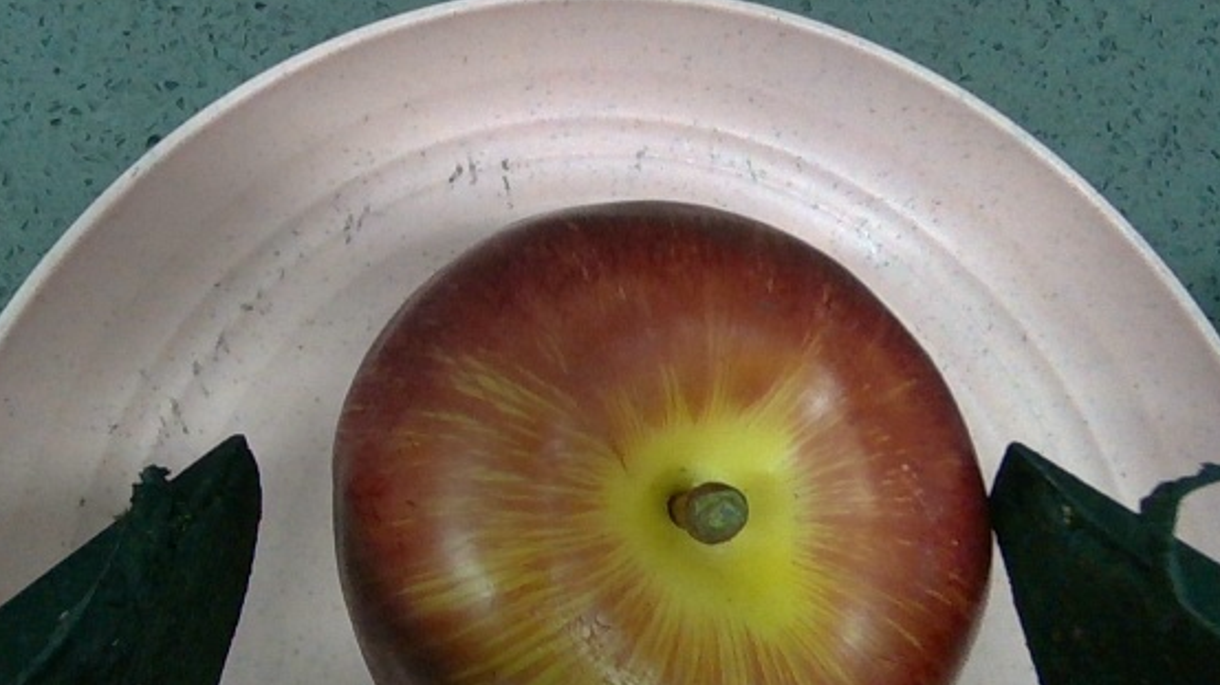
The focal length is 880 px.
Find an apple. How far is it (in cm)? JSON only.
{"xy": [661, 501], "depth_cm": 8.7}
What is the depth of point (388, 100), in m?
0.16
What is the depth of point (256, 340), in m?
0.15
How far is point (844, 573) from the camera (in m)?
0.09
